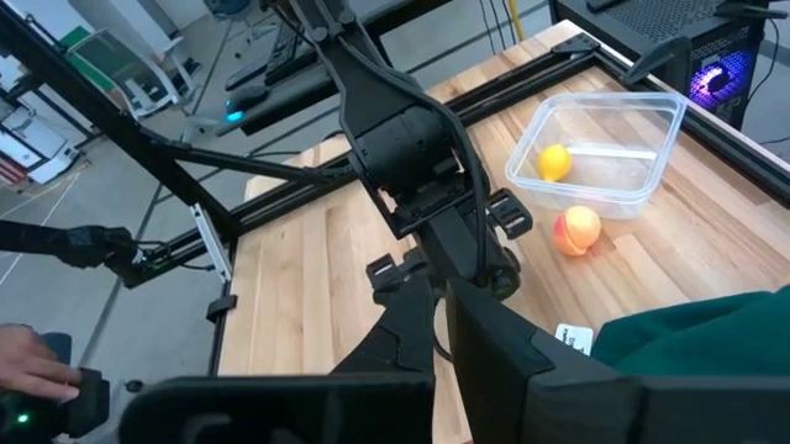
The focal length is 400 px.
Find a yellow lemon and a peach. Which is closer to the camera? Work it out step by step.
Yellow lemon: at (556, 162), depth ≈ 52.1 cm
Peach: at (577, 223), depth ≈ 44.7 cm
Comparison: 44.7 < 52.1
Answer: peach
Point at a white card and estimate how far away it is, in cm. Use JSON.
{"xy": [577, 332], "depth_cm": 41.2}
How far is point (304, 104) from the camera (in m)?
1.01
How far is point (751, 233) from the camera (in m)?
0.40
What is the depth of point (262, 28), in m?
3.96
